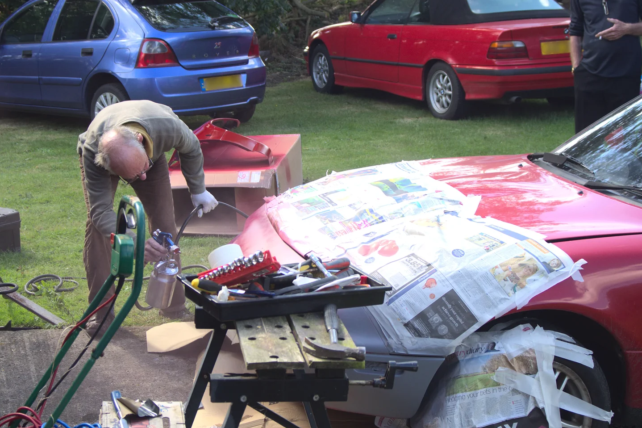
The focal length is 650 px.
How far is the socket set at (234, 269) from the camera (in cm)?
205.3
